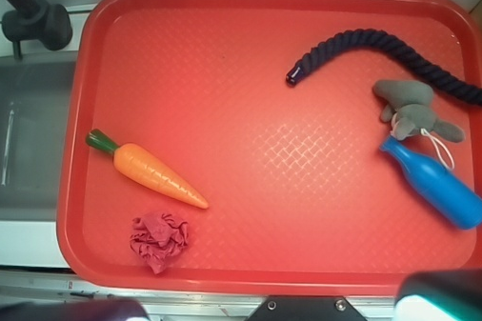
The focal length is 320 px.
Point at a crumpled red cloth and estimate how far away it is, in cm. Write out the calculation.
Position in the image: (159, 238)
Edge pixels: (140, 217), (178, 255)
Size in pixels = sqrt((178 - 140)**2 + (255 - 217)**2) = 54 px
Actual size ~ 4.8 cm
Depth = focal length * actual size / size in pixels = 320 * 4.8 / 54 = 28.4 cm
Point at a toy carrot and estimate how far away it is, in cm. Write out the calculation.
Position in the image: (148, 170)
Edge pixels: (88, 134), (208, 206)
Size in pixels = sqrt((208 - 88)**2 + (206 - 134)**2) = 140 px
Actual size ~ 13.1 cm
Depth = focal length * actual size / size in pixels = 320 * 13.1 / 140 = 29.9 cm
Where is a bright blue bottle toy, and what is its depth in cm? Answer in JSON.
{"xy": [438, 185], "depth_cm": 27.4}
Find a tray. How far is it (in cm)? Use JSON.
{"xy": [87, 236], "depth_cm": 29.1}
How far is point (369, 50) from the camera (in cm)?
32.0
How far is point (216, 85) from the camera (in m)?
0.311
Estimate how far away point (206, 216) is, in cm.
29.7
